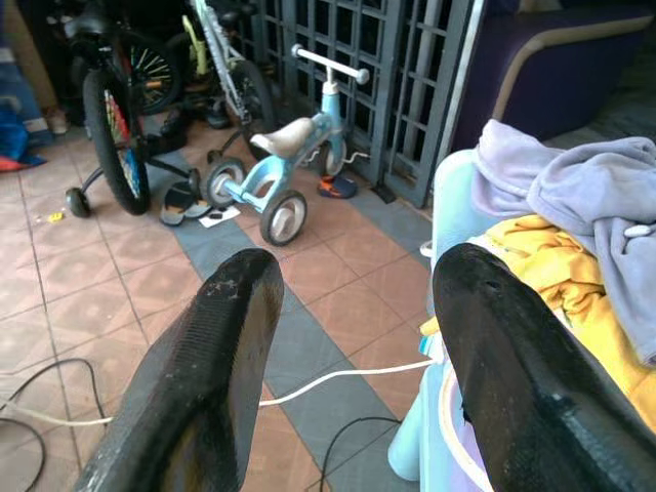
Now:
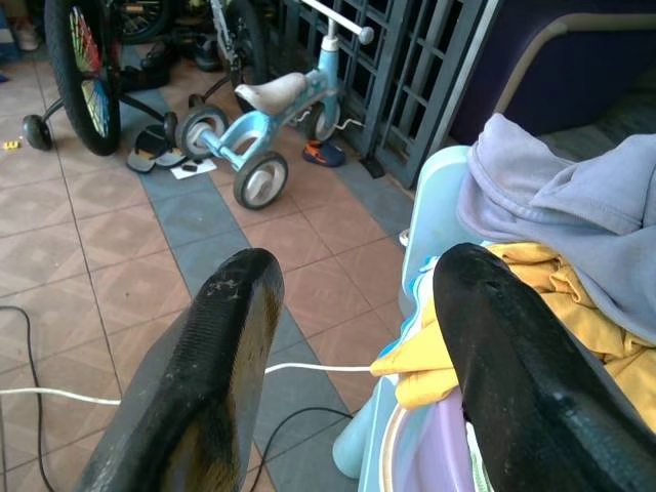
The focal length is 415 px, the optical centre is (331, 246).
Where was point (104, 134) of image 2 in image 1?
[136, 196]
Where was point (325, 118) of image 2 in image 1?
[333, 155]
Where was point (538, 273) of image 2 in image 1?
[545, 234]
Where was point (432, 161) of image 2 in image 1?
[442, 166]
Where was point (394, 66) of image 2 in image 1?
[390, 99]
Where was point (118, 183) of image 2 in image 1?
[154, 238]
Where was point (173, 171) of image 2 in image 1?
[201, 221]
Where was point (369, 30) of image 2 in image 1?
[364, 71]
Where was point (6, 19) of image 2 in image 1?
[40, 110]
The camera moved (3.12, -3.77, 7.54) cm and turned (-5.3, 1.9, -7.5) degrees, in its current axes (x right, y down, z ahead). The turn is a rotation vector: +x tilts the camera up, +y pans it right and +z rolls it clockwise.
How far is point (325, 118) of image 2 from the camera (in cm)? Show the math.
Match in image 1: (333, 155)
Lens distortion: small
Without the rotation = (333, 155) rotated by (5.3, -1.9, 7.5) degrees = (334, 114)
Parallax in x = 334 - 325 = 9 px, too small to triangulate
Estimated depth ~ 132.4 cm
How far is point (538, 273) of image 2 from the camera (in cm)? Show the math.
Match in image 1: (545, 234)
Lens distortion: small
Without the rotation = (545, 234) rotated by (5.3, -1.9, 7.5) degrees = (531, 223)
Parallax in y = 223 - 273 = -50 px
Pixels from centre = 223 - 246 = -23 px
Depth = (focal length * move down - pixels from centre * move ahead) / parallax = (415 * (-3.77) - (-23) * 7.54) / (-50) = (-1564.55 - (-173.42)) / (-50) = -1391.13 / (-50) = 27.8 cm
